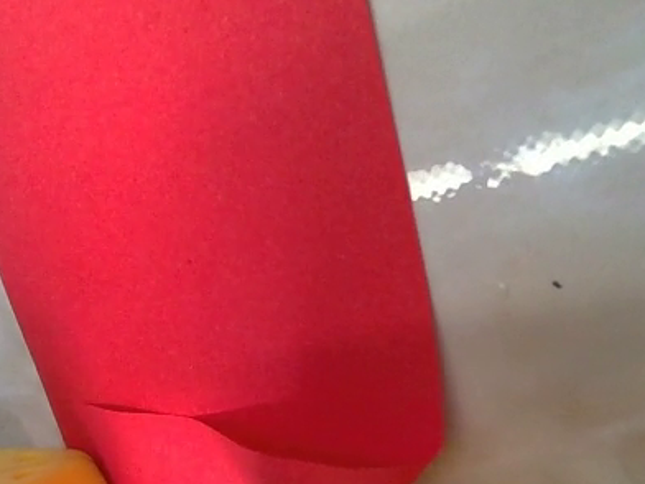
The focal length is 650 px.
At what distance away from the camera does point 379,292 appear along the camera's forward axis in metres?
0.083

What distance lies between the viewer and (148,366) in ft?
0.372

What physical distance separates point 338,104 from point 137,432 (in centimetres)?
7.6

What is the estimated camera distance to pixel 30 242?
0.124 meters

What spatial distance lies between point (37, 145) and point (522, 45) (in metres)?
0.086

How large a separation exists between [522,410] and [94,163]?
7.7cm

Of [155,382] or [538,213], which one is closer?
[538,213]

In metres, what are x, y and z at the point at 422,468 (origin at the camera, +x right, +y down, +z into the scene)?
(0.013, 0.031, 0.086)

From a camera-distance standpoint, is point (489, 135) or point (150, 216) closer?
point (489, 135)

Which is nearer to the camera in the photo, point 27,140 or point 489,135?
point 489,135

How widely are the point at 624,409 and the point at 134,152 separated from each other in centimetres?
7.7

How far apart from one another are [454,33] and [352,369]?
1.73 inches

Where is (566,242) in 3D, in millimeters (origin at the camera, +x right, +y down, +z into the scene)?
(25, 0, 69)

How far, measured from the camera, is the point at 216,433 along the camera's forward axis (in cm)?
10.7

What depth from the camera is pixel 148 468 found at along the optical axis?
0.397 ft

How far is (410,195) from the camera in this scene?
0.254 ft

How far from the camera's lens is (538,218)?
7.0 cm

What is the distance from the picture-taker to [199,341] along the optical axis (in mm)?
104

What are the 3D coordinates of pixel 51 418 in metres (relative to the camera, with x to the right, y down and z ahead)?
(-0.061, 0.040, 0.139)

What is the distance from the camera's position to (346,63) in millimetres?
78

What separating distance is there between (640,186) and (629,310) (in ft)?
0.041
